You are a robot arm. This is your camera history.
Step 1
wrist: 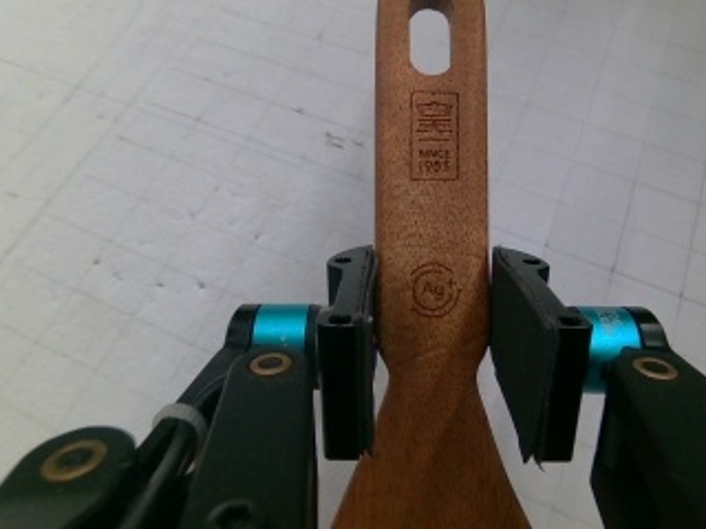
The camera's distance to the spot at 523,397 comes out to 8.0 cm.
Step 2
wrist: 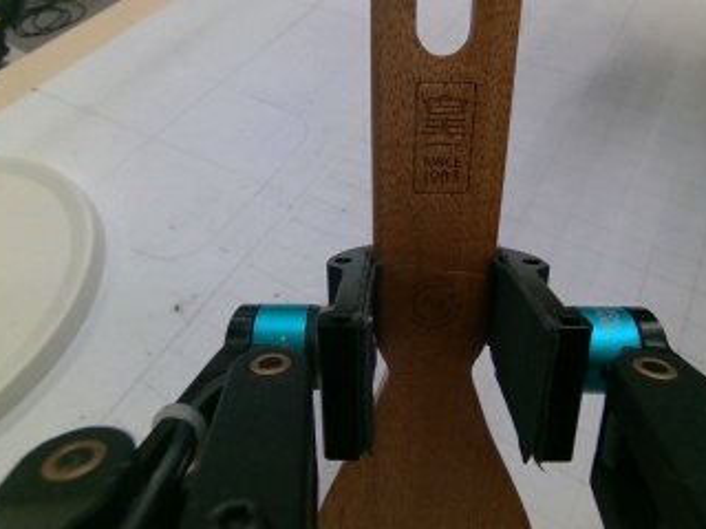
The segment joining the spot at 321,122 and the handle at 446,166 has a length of 27.0 cm.
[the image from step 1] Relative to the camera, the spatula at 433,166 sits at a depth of 9.0 cm.
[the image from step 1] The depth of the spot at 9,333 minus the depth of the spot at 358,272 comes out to 7.5 cm.
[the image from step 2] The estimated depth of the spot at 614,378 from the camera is 6.4 cm.
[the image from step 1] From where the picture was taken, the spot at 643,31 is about 20.2 cm away.
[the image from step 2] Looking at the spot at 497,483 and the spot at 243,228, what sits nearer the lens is the spot at 497,483.
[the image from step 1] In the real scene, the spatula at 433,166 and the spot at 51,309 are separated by 14.3 cm, point to point.
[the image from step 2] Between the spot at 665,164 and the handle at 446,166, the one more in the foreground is the handle at 446,166.
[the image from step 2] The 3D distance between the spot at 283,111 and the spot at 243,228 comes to 10.9 cm.
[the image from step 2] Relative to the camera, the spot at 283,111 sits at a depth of 34.9 cm.
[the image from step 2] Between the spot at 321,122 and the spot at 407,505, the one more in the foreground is the spot at 407,505.
